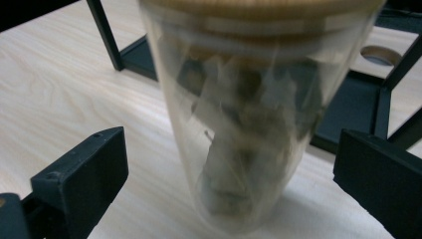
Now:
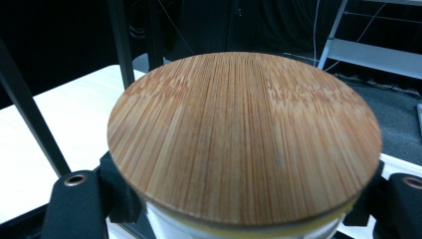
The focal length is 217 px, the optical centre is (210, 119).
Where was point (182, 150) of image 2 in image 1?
out of view
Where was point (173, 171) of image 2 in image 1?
out of view
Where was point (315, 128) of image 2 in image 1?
out of view
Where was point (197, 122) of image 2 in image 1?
out of view
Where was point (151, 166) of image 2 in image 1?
out of view
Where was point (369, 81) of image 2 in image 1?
[404, 9]
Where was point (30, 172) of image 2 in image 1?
[76, 55]
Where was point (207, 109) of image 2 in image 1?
out of view
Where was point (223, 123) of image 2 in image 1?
out of view
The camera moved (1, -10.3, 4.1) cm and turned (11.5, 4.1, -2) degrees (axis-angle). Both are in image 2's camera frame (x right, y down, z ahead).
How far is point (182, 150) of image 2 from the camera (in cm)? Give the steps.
Match in image 1: out of view, so can't triangulate
Depth ~ 6.1 cm
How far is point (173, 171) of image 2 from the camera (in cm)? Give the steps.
Match in image 1: out of view, so can't triangulate
Depth ~ 5.6 cm
